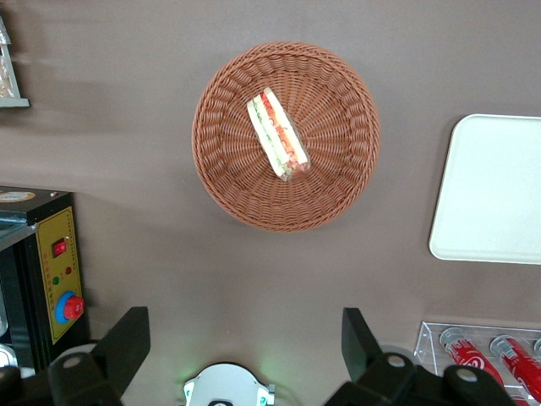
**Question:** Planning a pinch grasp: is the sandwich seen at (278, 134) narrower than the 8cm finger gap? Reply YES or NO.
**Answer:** YES

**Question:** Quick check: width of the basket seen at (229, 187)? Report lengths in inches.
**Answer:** roughly 11.4in

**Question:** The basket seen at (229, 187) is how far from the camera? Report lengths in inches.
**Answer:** roughly 22.1in

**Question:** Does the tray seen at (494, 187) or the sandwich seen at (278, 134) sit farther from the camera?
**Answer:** the tray

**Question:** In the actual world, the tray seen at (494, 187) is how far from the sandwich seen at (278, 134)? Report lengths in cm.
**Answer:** roughly 40.8cm

